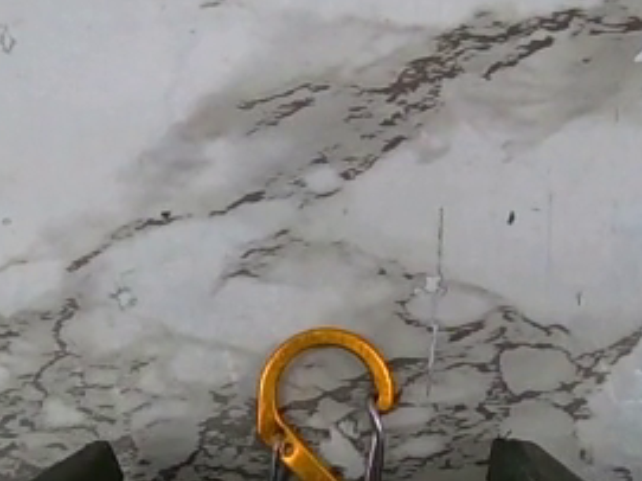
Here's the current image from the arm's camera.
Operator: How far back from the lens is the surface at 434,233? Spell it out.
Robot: sixteen centimetres
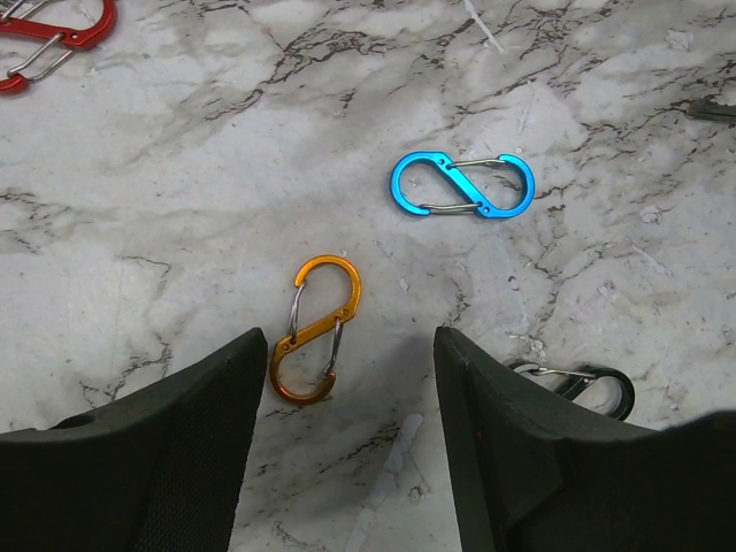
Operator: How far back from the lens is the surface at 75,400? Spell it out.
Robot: fifteen centimetres
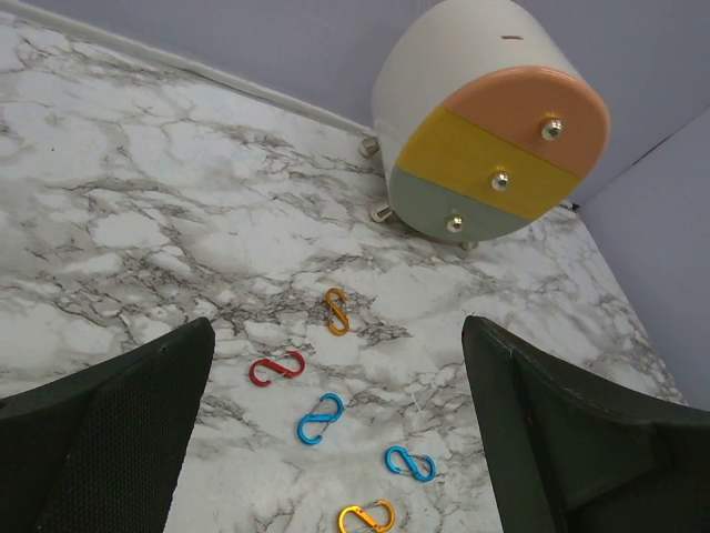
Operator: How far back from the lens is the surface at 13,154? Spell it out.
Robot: thirty-six centimetres
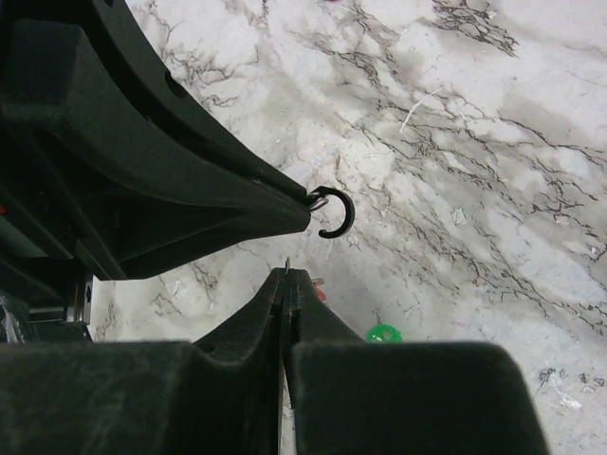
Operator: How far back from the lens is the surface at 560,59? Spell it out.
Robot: twenty-four centimetres
